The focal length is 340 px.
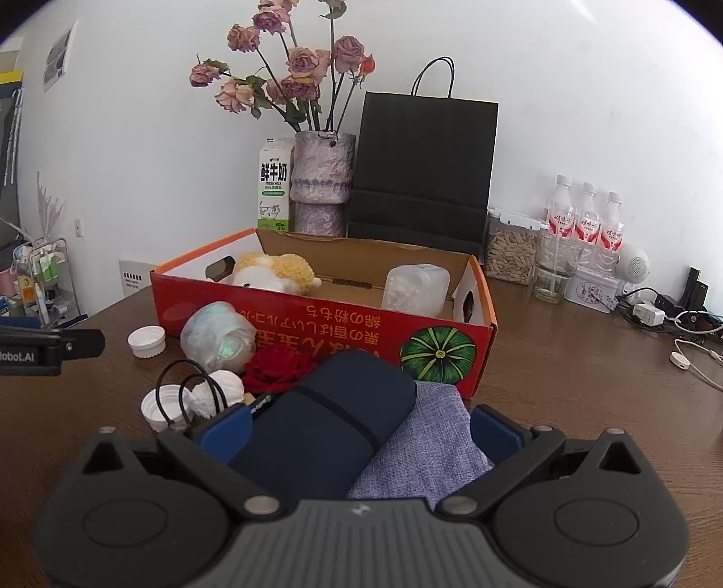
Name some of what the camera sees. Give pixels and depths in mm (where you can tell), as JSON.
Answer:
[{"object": "seed jar", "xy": [513, 247], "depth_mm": 557}, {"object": "navy pouch", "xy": [326, 425], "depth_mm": 183}, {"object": "red cardboard box", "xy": [316, 319], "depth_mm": 266}, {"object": "blue-grey cloth", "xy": [429, 448]}, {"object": "glass", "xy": [554, 267]}, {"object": "yellow-white plush toy", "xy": [271, 274], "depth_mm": 361}]

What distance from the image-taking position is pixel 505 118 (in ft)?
1.785

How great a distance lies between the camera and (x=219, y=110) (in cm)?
71.1

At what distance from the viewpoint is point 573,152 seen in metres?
0.525

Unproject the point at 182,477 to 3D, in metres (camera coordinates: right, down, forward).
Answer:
(-0.044, 0.037, 0.068)

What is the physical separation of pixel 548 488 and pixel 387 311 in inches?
7.88

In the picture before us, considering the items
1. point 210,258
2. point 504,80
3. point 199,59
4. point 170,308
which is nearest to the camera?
point 170,308

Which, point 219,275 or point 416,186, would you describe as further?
point 416,186

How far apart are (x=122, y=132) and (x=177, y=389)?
1.186m

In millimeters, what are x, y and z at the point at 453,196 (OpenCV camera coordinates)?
(160, -231, 551)

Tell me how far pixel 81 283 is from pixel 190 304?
1.556 metres

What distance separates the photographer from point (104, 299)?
47.07 inches

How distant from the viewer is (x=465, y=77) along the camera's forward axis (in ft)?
1.737

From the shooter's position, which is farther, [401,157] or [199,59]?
[199,59]

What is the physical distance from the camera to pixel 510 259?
1.863 feet

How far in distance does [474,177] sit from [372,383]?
18.20 inches

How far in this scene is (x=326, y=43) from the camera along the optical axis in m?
0.569

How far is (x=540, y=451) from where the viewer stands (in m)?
0.072
